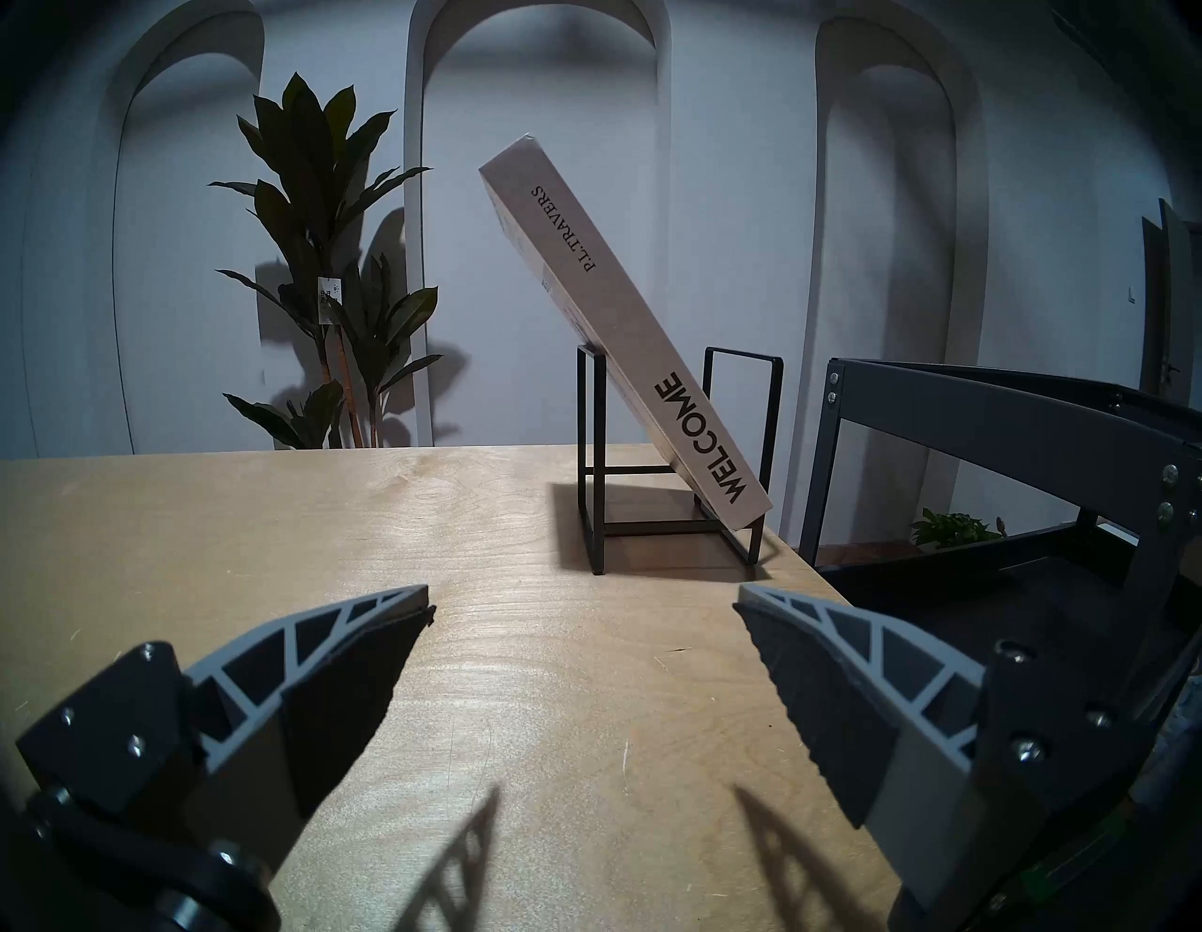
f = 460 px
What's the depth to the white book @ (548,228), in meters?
0.214 meters
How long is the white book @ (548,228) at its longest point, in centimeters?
24.0 centimeters
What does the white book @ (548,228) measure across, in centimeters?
3.2 centimeters
